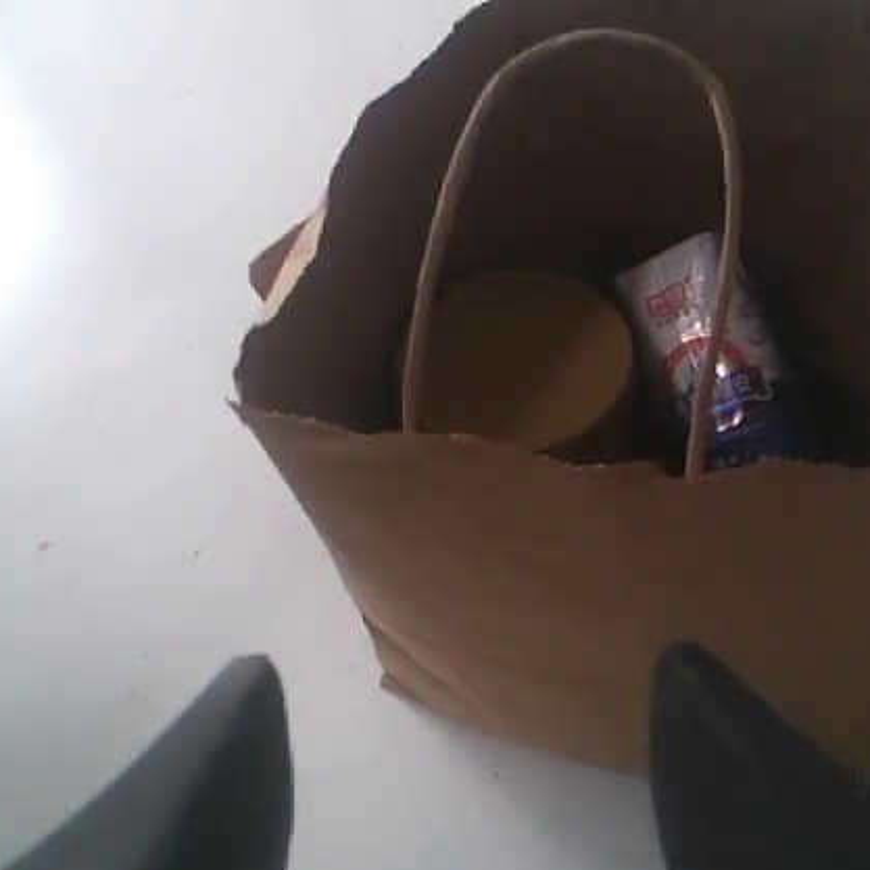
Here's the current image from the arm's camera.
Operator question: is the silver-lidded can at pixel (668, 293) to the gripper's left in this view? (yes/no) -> no
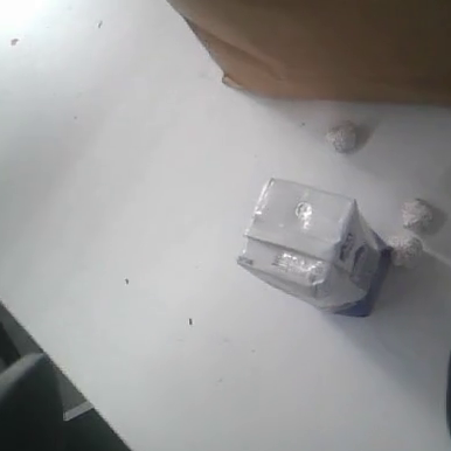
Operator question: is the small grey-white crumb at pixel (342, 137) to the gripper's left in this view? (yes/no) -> no
